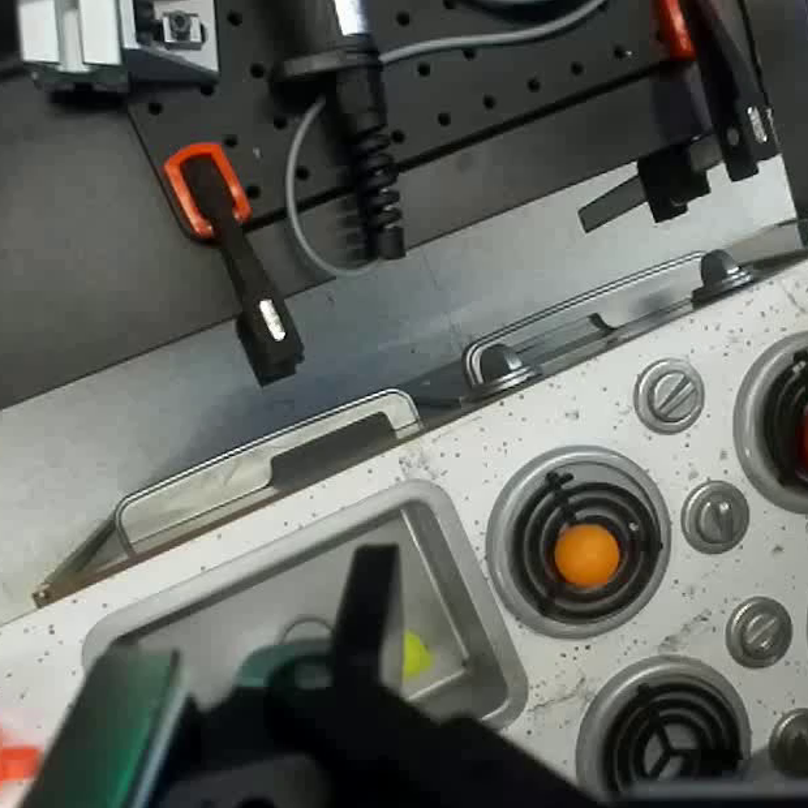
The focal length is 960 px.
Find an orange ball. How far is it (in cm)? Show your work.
Location: (587, 548)
Opposite edges: (554, 555), (620, 555)
Size in pixels = 620 - 554 = 66 px
Actual size ~ 4.3 cm
Depth = focal length * actual size / size in pixels = 960 * 4.3 / 66 = 62.5 cm
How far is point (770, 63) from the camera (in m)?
0.532
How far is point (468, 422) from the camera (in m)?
0.629
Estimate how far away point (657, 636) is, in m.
0.673
